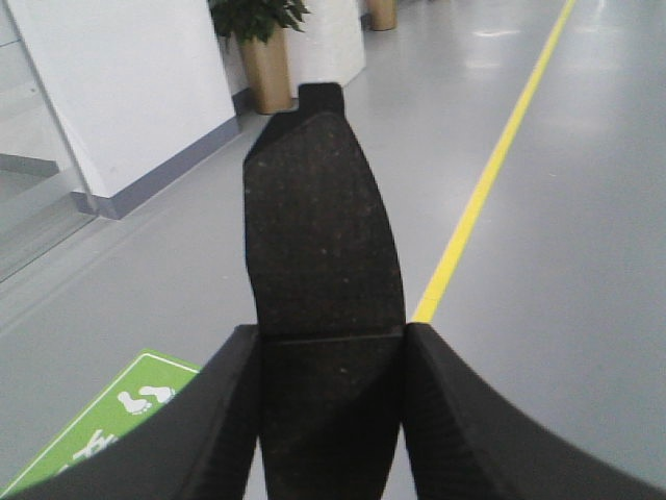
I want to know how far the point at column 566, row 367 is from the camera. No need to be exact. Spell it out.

one hundred thirty-five centimetres

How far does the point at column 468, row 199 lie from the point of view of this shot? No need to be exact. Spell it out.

two hundred nine centimetres

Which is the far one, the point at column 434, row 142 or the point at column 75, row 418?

the point at column 434, row 142

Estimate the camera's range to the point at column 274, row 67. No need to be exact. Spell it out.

three hundred fifteen centimetres

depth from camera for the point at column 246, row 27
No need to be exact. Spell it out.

two hundred ninety centimetres

